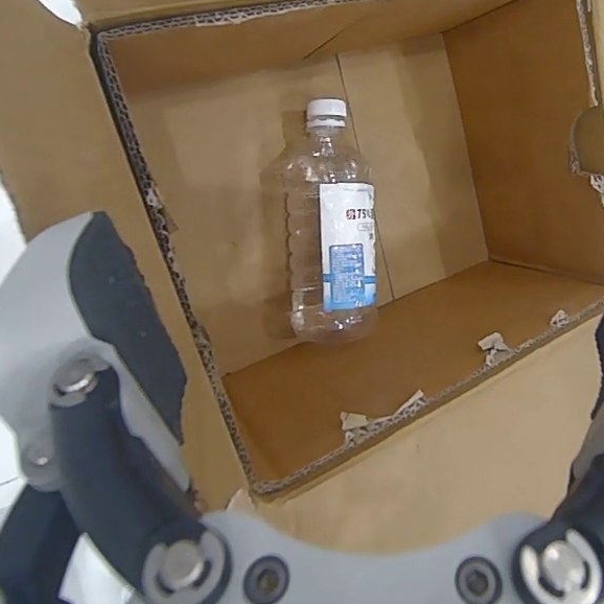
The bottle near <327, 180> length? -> roughly 7.4 in
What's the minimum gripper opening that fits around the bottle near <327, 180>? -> roughly 2.7 in
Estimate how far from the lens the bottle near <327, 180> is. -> roughly 14.8 in
